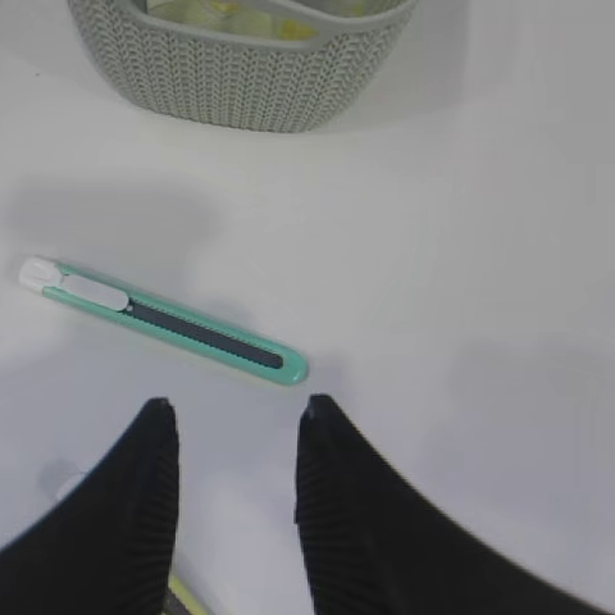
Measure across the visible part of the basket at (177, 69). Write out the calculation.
Actual size: about 12.2 cm
Edge pixels: (99, 65), (378, 65)
Size in the image = 378 - 99 = 279 px
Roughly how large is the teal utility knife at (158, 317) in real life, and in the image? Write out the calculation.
Actual size: about 12.9 cm
Edge pixels: (23, 266), (306, 373)
Size in the image = sqrt((306 - 23)^2 + (373 - 266)^2) = 303 px
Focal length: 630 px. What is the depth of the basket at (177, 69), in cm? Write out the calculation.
Depth = focal length * actual size / size in the image = 630 * 12.2 / 279 = 27.5 cm
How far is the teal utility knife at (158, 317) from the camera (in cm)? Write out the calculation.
Depth = focal length * actual size / size in the image = 630 * 12.9 / 303 = 26.8 cm
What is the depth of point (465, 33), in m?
0.342
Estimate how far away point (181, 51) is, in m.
0.249
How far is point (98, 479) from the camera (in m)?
0.087
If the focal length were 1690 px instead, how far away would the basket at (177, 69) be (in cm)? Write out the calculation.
Depth = focal length * actual size / size in the image = 1690 * 12.2 / 279 = 73.9 cm
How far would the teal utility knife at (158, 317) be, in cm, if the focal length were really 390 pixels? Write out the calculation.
Depth = focal length * actual size / size in the image = 390 * 12.9 / 303 = 16.6 cm
